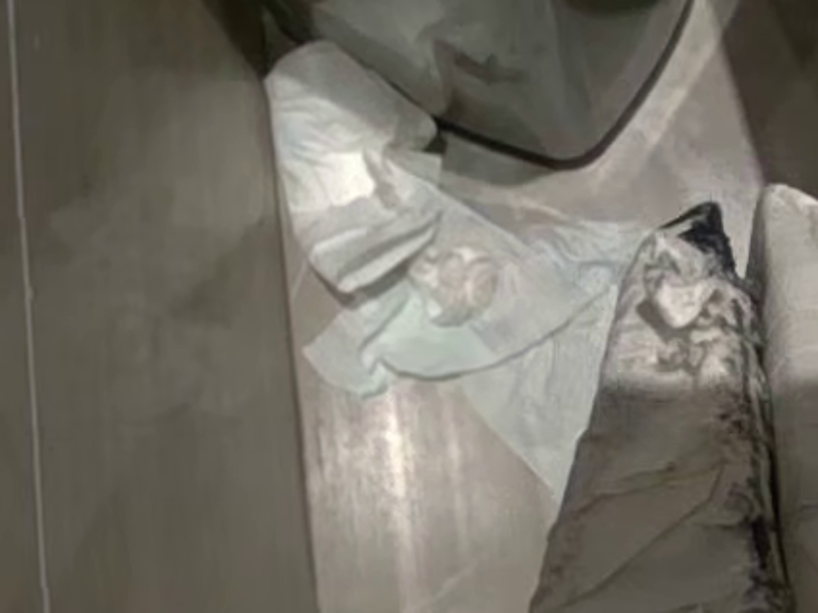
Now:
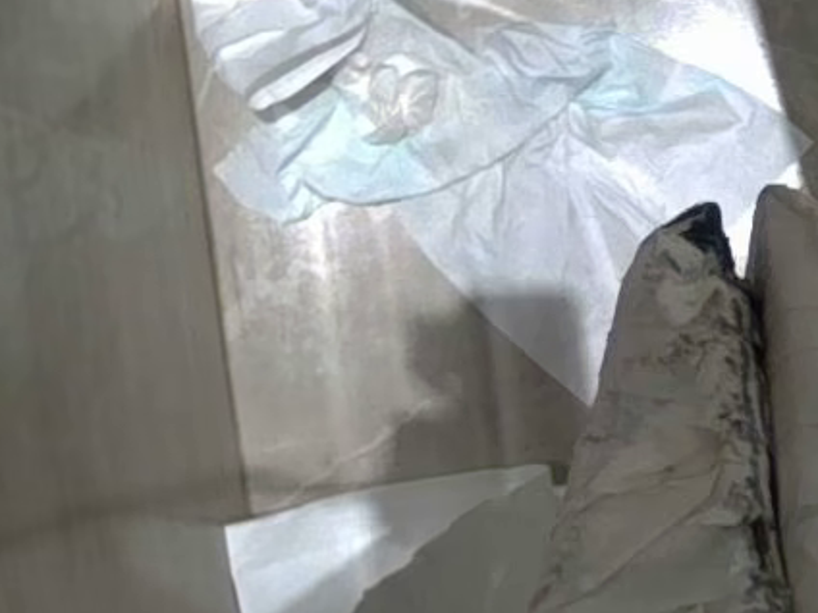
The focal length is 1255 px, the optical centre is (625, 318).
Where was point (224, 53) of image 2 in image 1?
[317, 247]
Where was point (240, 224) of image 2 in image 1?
[324, 399]
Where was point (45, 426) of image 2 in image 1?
[162, 532]
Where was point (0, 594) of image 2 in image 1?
out of view
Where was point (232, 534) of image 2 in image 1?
out of view
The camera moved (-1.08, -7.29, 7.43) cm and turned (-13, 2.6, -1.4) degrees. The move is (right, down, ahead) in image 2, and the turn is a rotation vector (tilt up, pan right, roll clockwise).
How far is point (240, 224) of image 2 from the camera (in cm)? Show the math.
Match in image 1: (324, 399)
Lens distortion: small
Without the rotation = (324, 399) rotated by (13, -2.6, 1.4) degrees = (260, 103)
Shift in y = 103 - 224 = -121 px
Pixels from centre = 103 - 318 = -215 px
Depth = (focal length * move down - pixels from centre * move ahead) / shift = (1255 * (-7.29) - (-215) * 7.43) / (-121) = (-9148.95 - (-1597.45)) / (-121) = -7551.5 / (-121) = 62.4 cm
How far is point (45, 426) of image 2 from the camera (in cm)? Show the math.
Match in image 1: (162, 532)
Lens distortion: small
Without the rotation = (162, 532) rotated by (13, -2.6, 1.4) degrees = (100, 234)
Shift in y = 234 - 426 = -192 px
Pixels from centre = 234 - 318 = -84 px
Depth = (focal length * move down - pixels from centre * move ahead) / shift = (1255 * (-7.29) - (-84) * 7.43) / (-192) = (-9148.95 - (-624.12)) / (-192) = -8524.83 / (-192) = 44.4 cm
